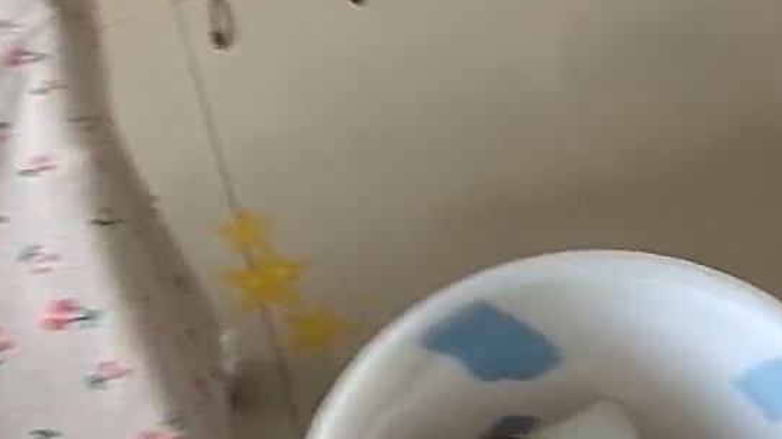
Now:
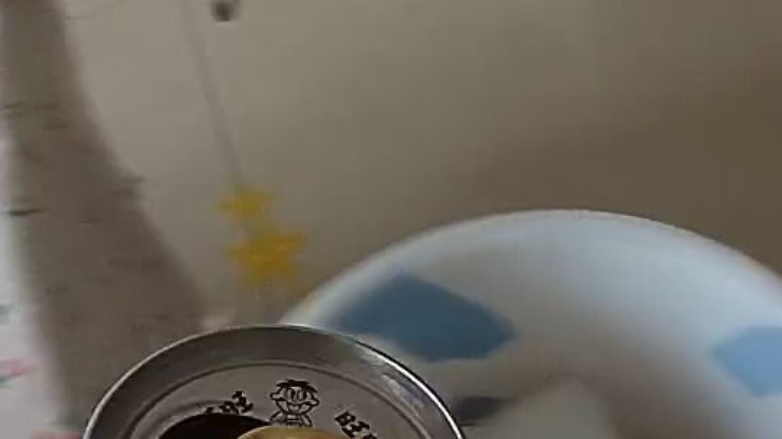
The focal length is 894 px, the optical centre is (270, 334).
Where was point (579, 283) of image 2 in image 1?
[625, 315]
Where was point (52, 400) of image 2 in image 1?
[156, 401]
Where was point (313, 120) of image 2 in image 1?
[311, 151]
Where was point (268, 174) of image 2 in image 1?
[266, 201]
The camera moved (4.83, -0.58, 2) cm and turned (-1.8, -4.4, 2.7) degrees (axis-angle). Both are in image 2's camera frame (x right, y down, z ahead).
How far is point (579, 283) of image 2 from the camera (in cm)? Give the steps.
Match in image 1: (625, 315)
Lens distortion: too large to triangulate
Depth ≈ 25.3 cm
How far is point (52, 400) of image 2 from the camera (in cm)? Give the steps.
Match in image 1: (156, 401)
Lens distortion: small
Without the rotation = (156, 401) rotated by (1.8, 4.4, -2.7) degrees = (228, 376)
Shift in x = 228 − 52 = 176 px
Pixels from centre = 228 − 270 = -42 px
Depth = (focal length × move right − pixels from centre × move ahead) / shift = (894 × 4.83 − (-42) × 2) / 176 = (4318.02 − (-84)) / 176 = 4402.02 / 176 = 25.0 cm
